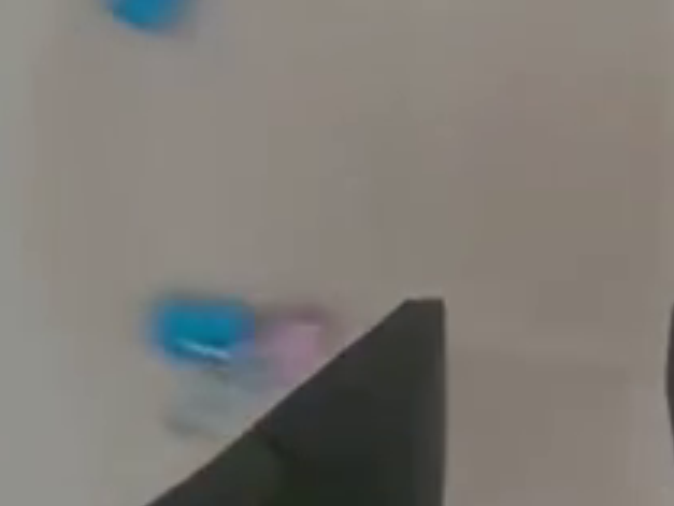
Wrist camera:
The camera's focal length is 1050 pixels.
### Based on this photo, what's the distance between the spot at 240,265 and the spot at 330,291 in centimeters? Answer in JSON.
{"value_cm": 1.6}

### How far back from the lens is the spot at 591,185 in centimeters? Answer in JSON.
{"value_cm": 16.6}

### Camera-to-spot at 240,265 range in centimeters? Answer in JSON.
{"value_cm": 17.9}

